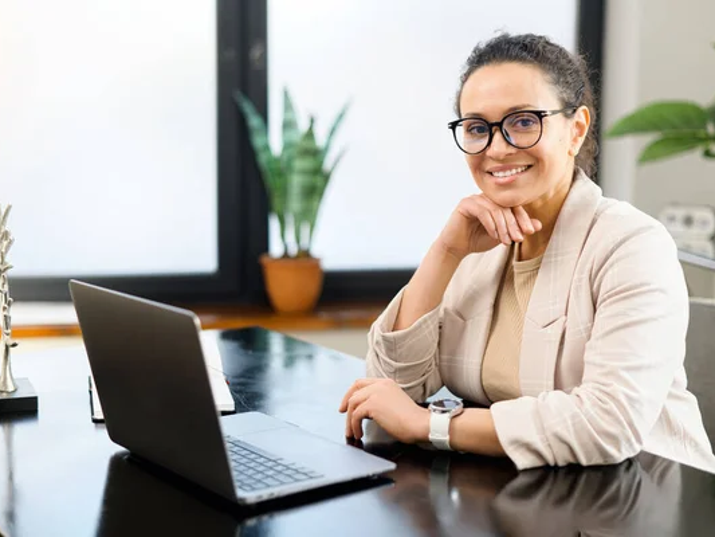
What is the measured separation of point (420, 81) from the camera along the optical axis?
144 inches

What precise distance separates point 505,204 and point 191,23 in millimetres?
1992

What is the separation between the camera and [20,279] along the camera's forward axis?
3.41 meters

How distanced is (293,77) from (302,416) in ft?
6.92

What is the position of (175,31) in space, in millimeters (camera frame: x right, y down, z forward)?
(-570, -739, 3437)

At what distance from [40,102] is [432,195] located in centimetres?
130

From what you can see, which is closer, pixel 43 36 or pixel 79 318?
pixel 79 318

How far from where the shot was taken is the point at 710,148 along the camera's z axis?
3.42 metres

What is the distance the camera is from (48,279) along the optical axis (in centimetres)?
342

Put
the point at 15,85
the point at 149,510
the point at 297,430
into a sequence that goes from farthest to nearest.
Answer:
1. the point at 15,85
2. the point at 297,430
3. the point at 149,510

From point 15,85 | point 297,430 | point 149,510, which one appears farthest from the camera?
point 15,85

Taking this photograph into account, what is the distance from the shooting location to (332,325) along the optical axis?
341 cm

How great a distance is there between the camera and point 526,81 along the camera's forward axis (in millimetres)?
1687

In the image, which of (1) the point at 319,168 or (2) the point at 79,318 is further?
(1) the point at 319,168

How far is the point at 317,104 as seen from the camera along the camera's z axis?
3.59 meters

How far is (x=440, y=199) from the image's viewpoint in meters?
3.74

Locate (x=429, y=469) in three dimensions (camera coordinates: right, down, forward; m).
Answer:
(0.09, 0.25, 1.38)

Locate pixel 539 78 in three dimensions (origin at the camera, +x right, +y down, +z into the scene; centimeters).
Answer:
(28, -29, 170)

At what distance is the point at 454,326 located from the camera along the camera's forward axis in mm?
1806

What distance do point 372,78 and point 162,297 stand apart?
989mm

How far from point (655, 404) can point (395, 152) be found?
7.55 feet

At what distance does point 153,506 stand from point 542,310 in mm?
677

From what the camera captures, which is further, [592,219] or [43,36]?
[43,36]
